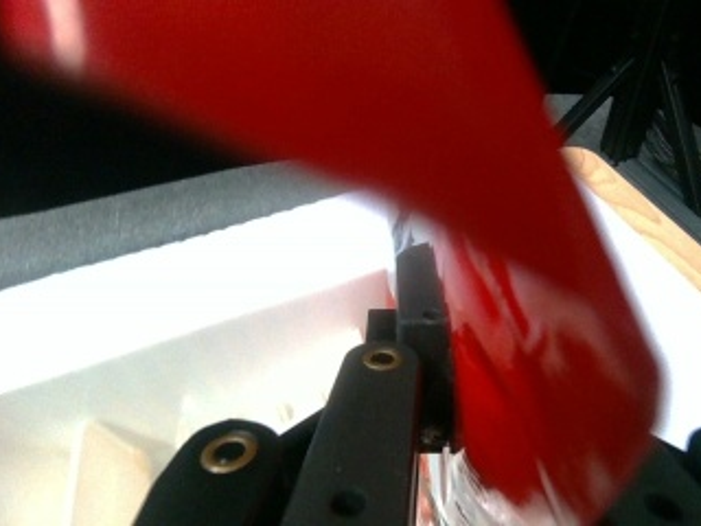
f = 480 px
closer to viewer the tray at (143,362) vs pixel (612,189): the tray at (143,362)
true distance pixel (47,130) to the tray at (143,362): 107.5 cm
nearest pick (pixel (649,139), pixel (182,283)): pixel (182,283)
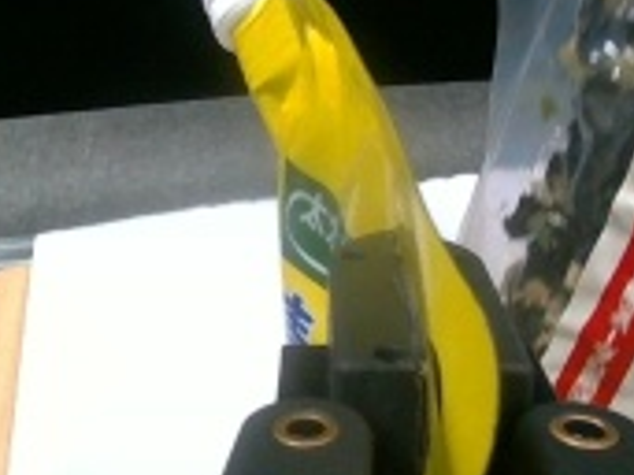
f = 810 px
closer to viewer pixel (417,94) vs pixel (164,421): pixel (164,421)
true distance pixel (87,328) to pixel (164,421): 6.6 cm
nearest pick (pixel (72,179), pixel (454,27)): pixel (454,27)
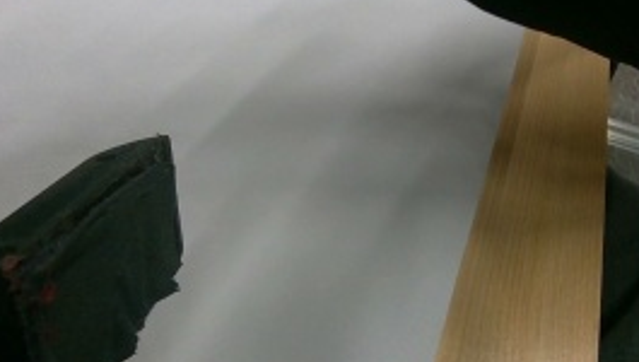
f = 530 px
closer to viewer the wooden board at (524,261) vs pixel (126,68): the wooden board at (524,261)
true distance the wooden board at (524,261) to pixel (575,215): 3.8 cm
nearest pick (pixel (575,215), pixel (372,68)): pixel (575,215)
